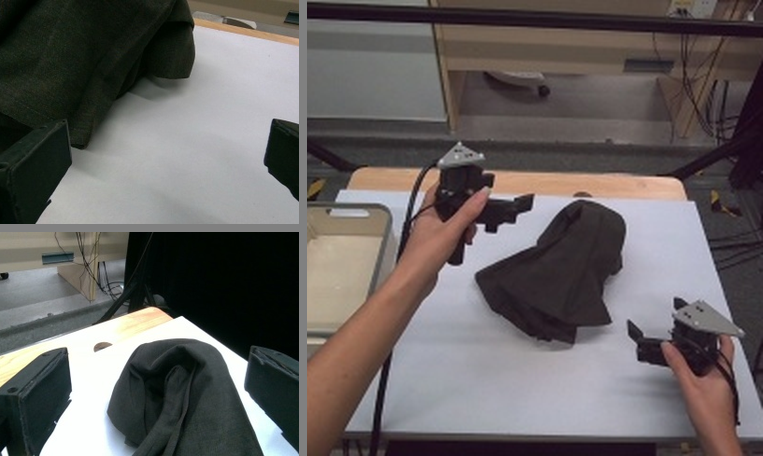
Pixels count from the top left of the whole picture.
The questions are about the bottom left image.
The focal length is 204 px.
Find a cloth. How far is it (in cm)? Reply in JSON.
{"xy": [179, 395], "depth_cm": 23.0}
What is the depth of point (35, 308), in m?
1.460
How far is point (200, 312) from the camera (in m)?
1.359
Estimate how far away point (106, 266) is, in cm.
214.4
